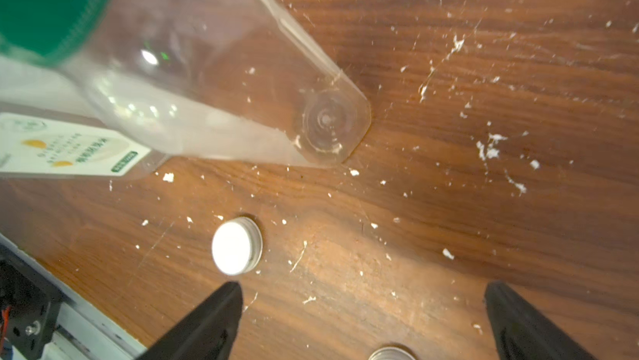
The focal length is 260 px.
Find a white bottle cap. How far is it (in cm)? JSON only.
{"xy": [236, 240], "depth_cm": 20.3}
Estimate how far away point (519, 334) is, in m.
0.076
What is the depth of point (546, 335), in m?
0.069
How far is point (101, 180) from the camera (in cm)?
28.1
